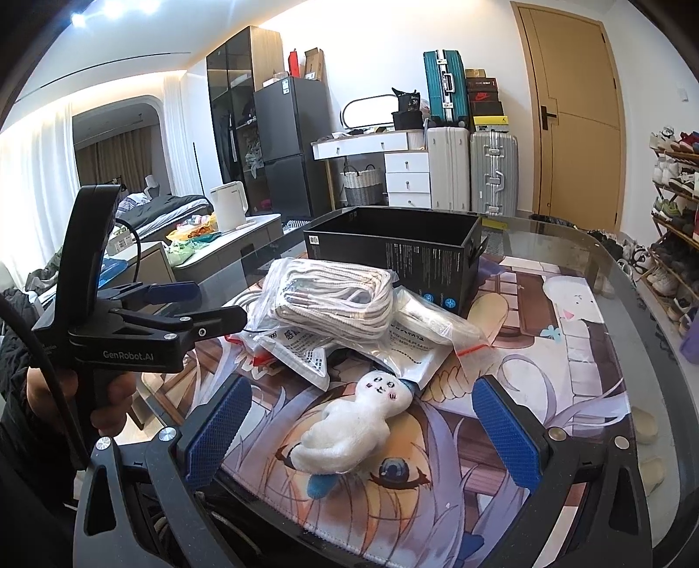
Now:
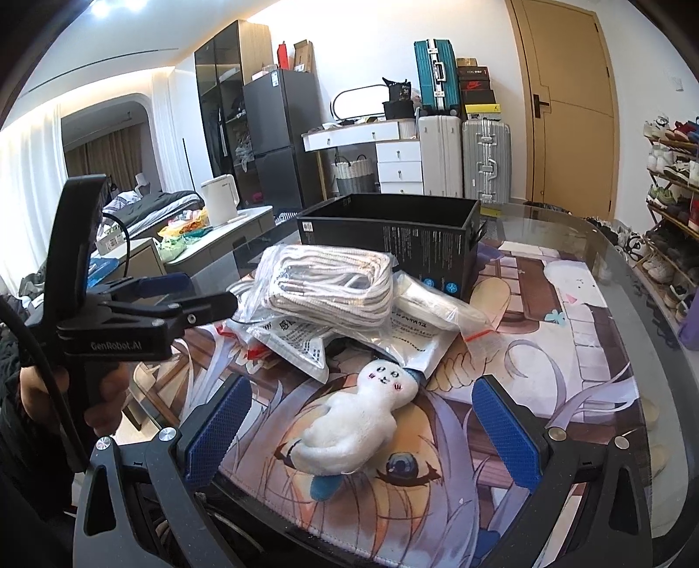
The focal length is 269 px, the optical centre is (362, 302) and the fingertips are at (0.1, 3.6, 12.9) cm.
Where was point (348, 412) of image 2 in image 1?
[344, 418]
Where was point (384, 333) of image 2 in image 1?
[382, 345]
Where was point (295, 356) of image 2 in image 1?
[298, 365]
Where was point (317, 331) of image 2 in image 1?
[320, 342]
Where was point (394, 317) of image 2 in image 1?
[393, 330]
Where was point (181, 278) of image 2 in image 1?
[190, 287]
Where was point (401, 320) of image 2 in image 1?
[400, 334]
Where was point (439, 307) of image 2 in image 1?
[435, 323]
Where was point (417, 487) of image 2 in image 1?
[407, 490]
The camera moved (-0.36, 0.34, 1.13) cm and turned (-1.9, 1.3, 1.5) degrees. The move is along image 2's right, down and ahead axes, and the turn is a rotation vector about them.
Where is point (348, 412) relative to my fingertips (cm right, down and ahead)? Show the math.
Match in image 1: (344, 418)
Lens distortion: small
Without the rotation = (344, 418) rotated by (1.9, -1.3, -1.5) degrees = (341, 408)
Parallax in x = 341 - 348 = -7 px, too small to triangulate
Depth by eye ≈ 11.4 cm
Right of the camera ≈ -0.7 cm
Down from the camera ≈ 5.0 cm
From the fingertips = (right, down, depth) - fingertips = (-0.7, 5.0, 11.4) - (0.1, 3.6, 12.9) = (-0.8, 1.4, -1.5) cm
Between the fingers? yes
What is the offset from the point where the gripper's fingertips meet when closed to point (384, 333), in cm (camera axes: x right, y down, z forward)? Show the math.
Match in image 1: (382, 345)
Lens distortion: small
Without the rotation = (382, 345) rotated by (1.9, -1.3, -1.5) degrees = (377, 335)
Parallax in x = 377 - 384 = -7 px, too small to triangulate
Depth by eye ≈ 17.8 cm
Right of the camera = (x - centre x) · depth / focal length = (384 - 362) · 17.8 / 269 = 1.5 cm
Down from the camera = (y - centre y) · depth / focal length = (333 - 302) · 17.8 / 269 = 2.1 cm
From the fingertips = (right, down, depth) - fingertips = (1.5, 2.1, 17.8) - (0.1, 3.6, 12.9) = (1.4, -1.5, 4.9) cm
Between the fingers? no
